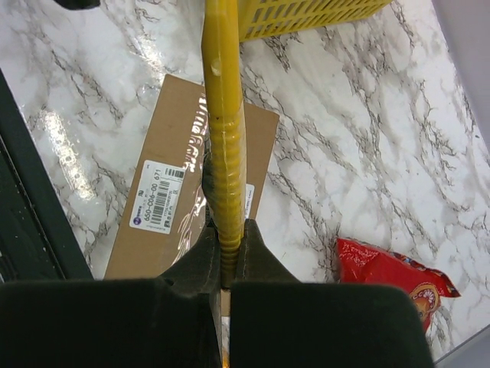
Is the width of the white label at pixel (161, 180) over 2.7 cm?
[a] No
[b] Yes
[b]

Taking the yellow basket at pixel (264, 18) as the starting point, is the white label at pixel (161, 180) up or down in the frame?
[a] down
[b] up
[a]

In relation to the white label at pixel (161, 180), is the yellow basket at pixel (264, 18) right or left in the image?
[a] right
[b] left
[a]

